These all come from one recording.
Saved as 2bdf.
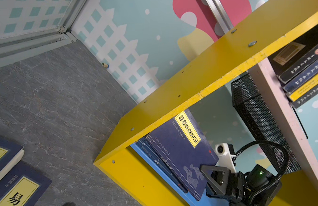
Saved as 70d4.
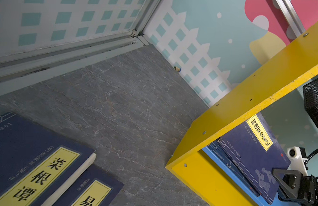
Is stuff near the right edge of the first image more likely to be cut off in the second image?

yes

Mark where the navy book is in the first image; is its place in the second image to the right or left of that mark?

right

